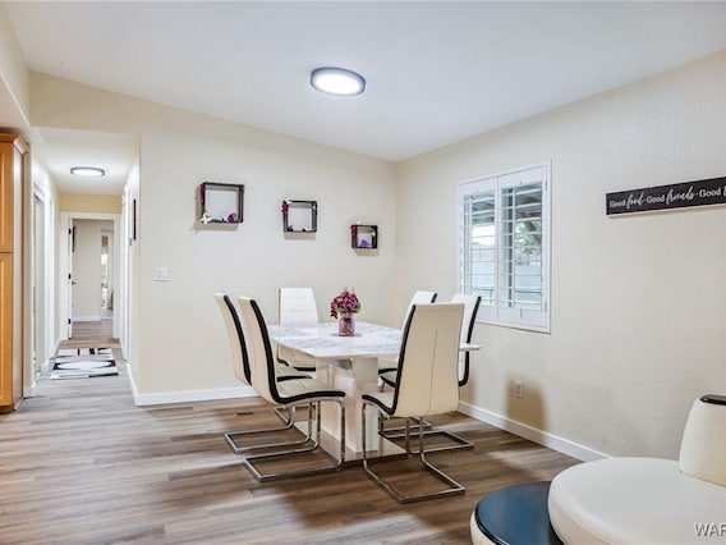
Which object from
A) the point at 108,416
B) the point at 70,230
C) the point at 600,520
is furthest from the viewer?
the point at 70,230

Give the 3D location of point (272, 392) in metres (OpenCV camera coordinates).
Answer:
(-0.52, 0.69, 3.23)

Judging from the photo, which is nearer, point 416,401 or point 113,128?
point 416,401

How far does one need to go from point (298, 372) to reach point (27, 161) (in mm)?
3189

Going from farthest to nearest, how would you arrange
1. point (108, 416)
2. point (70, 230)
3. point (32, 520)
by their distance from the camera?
point (70, 230)
point (108, 416)
point (32, 520)

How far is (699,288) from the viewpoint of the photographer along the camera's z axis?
9.41 ft

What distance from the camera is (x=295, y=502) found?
9.36ft

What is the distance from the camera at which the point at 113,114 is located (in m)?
4.69

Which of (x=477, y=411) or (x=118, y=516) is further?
(x=477, y=411)

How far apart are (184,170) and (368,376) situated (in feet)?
8.69

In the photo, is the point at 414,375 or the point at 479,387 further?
the point at 479,387

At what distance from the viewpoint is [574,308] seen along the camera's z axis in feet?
11.9

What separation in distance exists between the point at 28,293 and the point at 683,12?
5204 mm

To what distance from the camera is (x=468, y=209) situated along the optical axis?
4.67 metres

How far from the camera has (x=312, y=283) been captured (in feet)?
18.0

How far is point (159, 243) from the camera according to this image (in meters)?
4.85

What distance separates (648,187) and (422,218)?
8.07 feet

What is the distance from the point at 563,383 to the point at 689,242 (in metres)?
1.24

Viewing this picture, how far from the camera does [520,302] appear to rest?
406cm

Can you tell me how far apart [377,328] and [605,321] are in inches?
67.1

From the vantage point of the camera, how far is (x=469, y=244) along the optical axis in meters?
4.65

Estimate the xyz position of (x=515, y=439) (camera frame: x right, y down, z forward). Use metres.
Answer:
(1.09, 1.19, 3.99)

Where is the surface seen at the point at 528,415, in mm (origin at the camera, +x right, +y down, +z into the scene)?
(1185, 1021, 3998)
